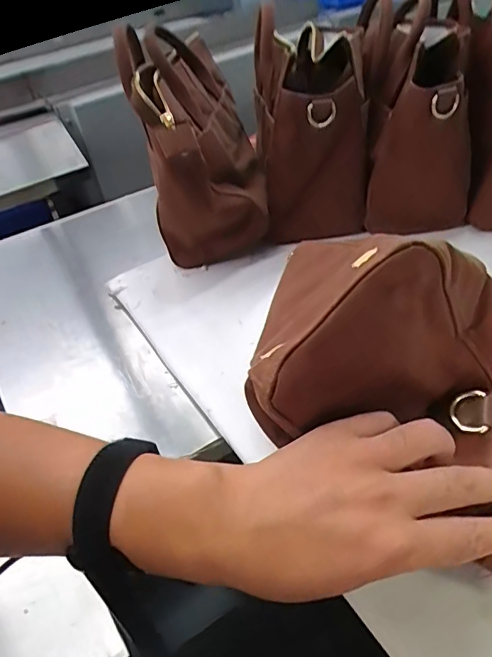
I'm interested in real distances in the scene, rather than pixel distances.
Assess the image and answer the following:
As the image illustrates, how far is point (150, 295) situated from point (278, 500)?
38.3 centimetres

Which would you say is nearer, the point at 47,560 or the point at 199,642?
the point at 199,642

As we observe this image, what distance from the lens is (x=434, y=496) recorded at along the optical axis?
249 millimetres

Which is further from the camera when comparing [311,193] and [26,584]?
[26,584]

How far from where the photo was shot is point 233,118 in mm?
676

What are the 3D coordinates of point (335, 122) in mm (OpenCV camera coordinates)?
(95, -217, 534)

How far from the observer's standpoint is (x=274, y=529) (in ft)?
0.811

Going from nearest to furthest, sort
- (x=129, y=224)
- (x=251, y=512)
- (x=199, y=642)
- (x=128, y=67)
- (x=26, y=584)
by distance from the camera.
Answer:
(x=251, y=512) < (x=199, y=642) < (x=128, y=67) < (x=26, y=584) < (x=129, y=224)

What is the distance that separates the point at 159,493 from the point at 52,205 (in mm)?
917

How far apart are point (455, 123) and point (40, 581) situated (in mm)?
727

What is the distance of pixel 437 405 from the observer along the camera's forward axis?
1.118ft

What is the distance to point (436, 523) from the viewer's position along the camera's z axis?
9.72 inches

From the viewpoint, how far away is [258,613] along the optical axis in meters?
0.475

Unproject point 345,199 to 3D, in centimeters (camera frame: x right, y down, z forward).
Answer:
(11.7, -15.1, 59.5)

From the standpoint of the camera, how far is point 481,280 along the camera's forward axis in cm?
30.8

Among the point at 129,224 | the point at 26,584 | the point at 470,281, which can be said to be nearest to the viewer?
the point at 470,281

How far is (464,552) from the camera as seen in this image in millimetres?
247

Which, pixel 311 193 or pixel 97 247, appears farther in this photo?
pixel 97 247

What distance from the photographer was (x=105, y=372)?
0.531 meters

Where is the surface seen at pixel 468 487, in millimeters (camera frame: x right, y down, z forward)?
(112, 80, 255)

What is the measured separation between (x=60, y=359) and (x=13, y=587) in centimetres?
30.6

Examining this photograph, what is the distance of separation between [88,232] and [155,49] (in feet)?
1.208

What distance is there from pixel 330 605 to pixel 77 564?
27.3cm
